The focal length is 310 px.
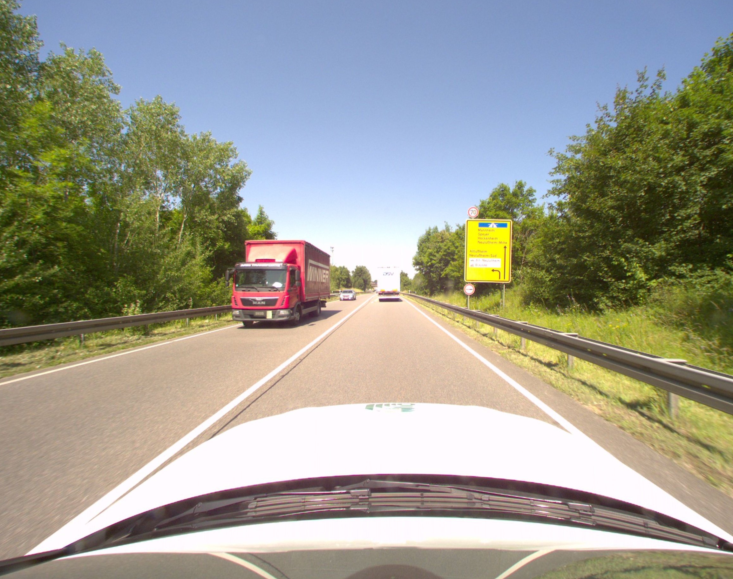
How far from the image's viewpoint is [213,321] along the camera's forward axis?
13.8 meters

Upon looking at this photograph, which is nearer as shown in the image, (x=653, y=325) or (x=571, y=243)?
(x=653, y=325)

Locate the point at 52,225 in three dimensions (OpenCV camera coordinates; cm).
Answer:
(-987, -202, 1041)

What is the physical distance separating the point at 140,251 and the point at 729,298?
20151 millimetres

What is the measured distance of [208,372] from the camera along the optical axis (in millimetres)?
5927

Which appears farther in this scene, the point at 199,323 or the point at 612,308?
the point at 199,323

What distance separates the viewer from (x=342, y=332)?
10776 mm

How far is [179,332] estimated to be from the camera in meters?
10.7

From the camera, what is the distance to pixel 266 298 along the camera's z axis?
1282 cm

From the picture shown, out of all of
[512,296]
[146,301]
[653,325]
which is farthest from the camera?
[512,296]

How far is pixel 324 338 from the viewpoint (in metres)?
9.61

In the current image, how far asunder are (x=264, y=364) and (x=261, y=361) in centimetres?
33

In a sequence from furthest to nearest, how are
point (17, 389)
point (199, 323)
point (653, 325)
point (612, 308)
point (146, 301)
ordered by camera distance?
1. point (146, 301)
2. point (199, 323)
3. point (612, 308)
4. point (653, 325)
5. point (17, 389)

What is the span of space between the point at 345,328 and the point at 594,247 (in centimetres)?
959

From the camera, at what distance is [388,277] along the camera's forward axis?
112 feet

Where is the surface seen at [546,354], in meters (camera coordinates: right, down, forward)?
(4.49, 1.59, 7.40)

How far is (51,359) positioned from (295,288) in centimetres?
721

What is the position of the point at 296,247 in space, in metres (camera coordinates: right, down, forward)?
(-3.21, -1.96, 14.66)

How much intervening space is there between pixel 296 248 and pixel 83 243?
796 cm

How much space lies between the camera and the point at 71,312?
10.2m

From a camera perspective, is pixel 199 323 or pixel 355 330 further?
pixel 199 323

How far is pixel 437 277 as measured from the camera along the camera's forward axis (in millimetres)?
43975

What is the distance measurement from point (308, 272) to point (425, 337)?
712 cm
